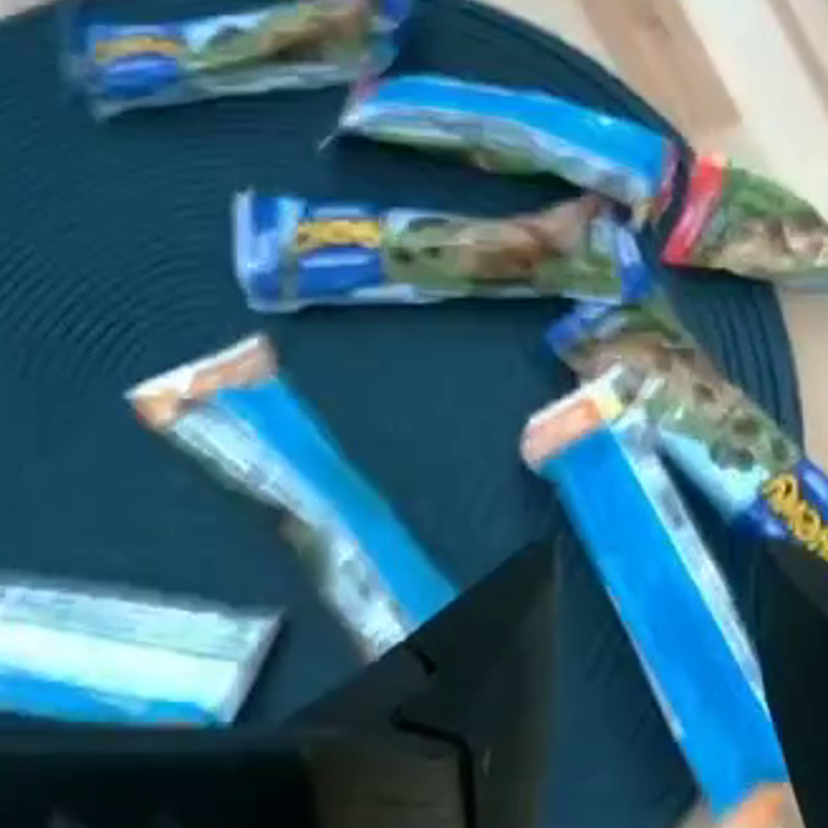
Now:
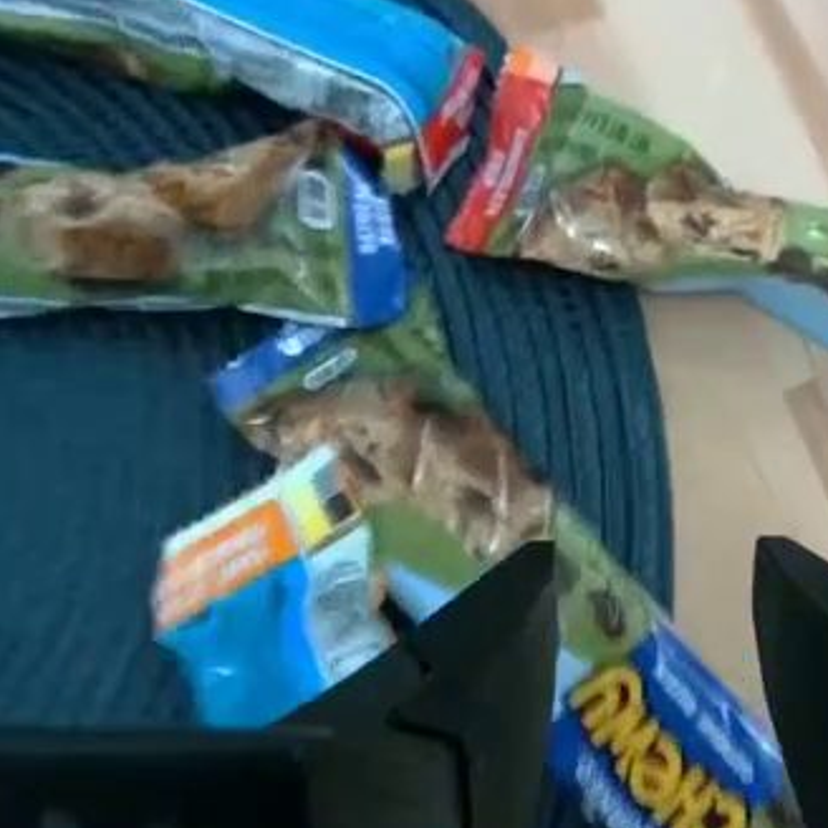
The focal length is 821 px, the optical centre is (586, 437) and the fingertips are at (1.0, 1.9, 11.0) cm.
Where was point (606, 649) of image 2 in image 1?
[779, 466]
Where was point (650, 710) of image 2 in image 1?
[802, 496]
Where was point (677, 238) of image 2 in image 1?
[803, 255]
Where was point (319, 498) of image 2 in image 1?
[615, 394]
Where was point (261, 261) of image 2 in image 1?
[574, 269]
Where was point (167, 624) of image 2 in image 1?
[538, 458]
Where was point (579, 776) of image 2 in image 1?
[768, 531]
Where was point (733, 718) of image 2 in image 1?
out of view
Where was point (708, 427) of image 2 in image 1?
[819, 361]
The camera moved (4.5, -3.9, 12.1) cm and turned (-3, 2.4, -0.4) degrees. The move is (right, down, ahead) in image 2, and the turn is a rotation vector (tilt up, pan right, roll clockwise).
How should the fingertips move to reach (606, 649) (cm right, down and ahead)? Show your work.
Same point in image 1: (779, 466)
Lens distortion: small
With the camera's turn undone = (779, 466) rotated by (3, -2.4, 0.4) degrees = (743, 424)
Parallax in y = 424 - 649 = -225 px
Pixels from centre = 424 - 437 = -13 px
Depth = (focal length * move down - pixels from centre * move ahead) / parallax = (821 * (-3.9) - (-13) * 12.1) / (-225) = (-3201.9 - (-157.3)) / (-225) = -3044.6 / (-225) = 13.5 cm
Right of the camera = (x - centre x) * depth / focal length = (606 - 586) * 13.5 / 821 = 0.3 cm
Down from the camera = (y - centre y) * depth / focal length = (649 - 437) * 13.5 / 821 = 3.5 cm
Offset = (right, down, depth) - fingertips = (0.3, 3.5, 13.5) - (1.0, 1.9, 11.0) = (-0.7, 1.6, 2.5) cm
Is that point where the fingertips would close? no
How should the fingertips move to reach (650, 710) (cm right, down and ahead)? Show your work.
Same point in image 1: (802, 496)
Lens distortion: small
With the camera's turn undone = (802, 496) rotated by (3, -2.4, 0.4) degrees = (765, 454)
Parallax in y = 454 - 710 = -256 px
Pixels from centre = 454 - 437 = 17 px
Depth = (focal length * move down - pixels from centre * move ahead) / parallax = (821 * (-3.9) - 17 * 12.1) / (-256) = (-3201.9 - 205.7) / (-256) = -3407.6 / (-256) = 13.3 cm
Right of the camera = (x - centre x) * depth / focal length = (650 - 586) * 13.3 / 821 = 1.0 cm
Down from the camera = (y - centre y) * depth / focal length = (710 - 437) * 13.3 / 821 = 4.4 cm
Offset = (right, down, depth) - fingertips = (1.0, 4.4, 13.3) - (1.0, 1.9, 11.0) = (0.0, 2.5, 2.3) cm
Is that point where the fingertips would close? no
